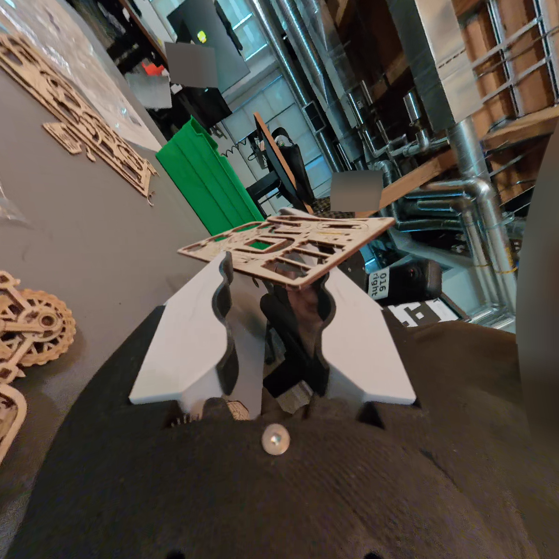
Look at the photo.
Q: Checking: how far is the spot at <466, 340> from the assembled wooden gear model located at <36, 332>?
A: 40.7 cm
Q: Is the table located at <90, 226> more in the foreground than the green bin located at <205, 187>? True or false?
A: true
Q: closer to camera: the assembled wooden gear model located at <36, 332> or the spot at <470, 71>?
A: the assembled wooden gear model located at <36, 332>
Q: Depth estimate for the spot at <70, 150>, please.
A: 23.4 cm
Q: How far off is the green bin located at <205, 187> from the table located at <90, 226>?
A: 29.2 cm
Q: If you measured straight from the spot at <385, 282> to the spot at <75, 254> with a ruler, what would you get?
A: 30.1 cm
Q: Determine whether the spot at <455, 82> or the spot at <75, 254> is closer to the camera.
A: the spot at <75, 254>
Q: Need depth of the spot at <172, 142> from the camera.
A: 44.4 cm
